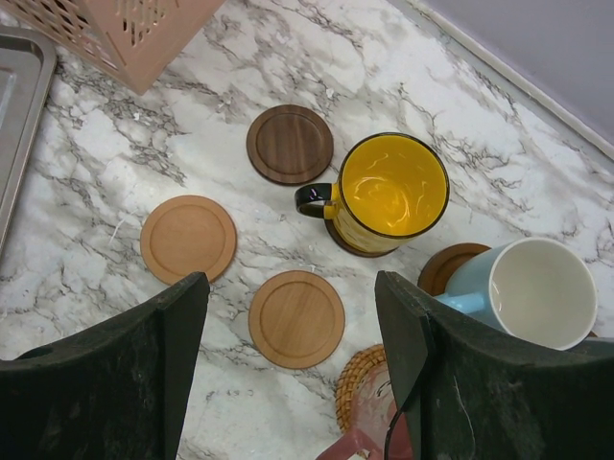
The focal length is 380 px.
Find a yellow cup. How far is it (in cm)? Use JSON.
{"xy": [389, 195], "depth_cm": 37.6}
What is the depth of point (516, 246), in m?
0.28
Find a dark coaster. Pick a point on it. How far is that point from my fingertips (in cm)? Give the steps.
Where the fingertips would meet: pixel (291, 278), depth: about 14.9 cm
Dark coaster: pixel (289, 138), depth: about 39.1 cm
Ahead = object depth - fingertip depth = 39.1 - 14.9 = 24.2 cm
Right of the fingertips: about -1.3 cm
Down from the fingertips: about -11.5 cm
Straight-line distance = sqrt(ahead^2 + right^2 + down^2) = sqrt(24.2^2 + (-1.3)^2 + (-11.5)^2) = 26.8 cm
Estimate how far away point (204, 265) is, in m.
0.35
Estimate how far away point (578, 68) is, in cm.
40.7
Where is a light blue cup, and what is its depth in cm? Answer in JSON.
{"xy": [530, 287], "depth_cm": 32.4}
